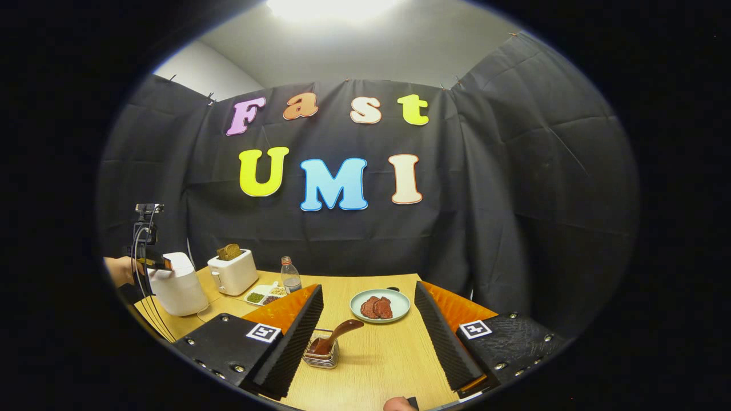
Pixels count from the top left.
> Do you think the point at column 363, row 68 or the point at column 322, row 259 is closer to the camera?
The point at column 322, row 259 is closest.
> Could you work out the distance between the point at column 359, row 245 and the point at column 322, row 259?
My estimate is 22.9 centimetres.
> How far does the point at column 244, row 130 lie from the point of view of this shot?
The point at column 244, row 130 sits about 93.6 centimetres away.
